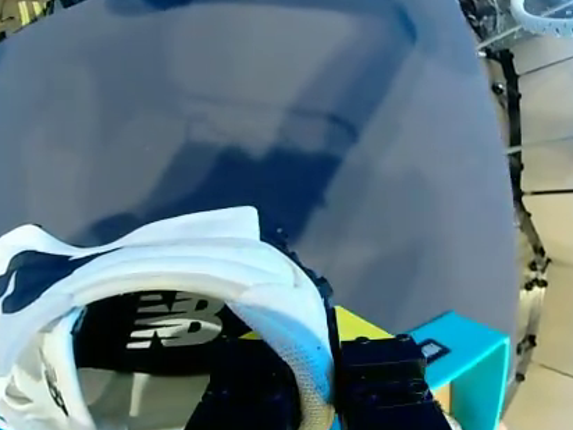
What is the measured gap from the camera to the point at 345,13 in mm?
394

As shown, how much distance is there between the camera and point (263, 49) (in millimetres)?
370

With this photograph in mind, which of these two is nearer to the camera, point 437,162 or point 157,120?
point 157,120

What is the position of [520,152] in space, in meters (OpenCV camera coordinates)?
(1.414, -0.364, 1.341)

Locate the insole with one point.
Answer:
[155, 323]

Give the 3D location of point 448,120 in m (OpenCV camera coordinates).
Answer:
(0.282, -0.165, 0.440)

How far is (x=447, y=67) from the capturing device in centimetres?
44.0

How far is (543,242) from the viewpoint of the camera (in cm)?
139.6

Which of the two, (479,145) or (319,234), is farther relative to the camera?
(479,145)

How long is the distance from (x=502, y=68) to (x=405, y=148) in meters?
1.878

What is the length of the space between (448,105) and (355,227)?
287 millimetres

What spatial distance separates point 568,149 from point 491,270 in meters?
1.268

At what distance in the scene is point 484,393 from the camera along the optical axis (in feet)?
1.161

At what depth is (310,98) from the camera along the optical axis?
1.267ft

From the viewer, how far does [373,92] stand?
1.334ft

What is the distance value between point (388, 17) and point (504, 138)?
1.570 meters

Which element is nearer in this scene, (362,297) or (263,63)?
(263,63)

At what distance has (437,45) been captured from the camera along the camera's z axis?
436mm
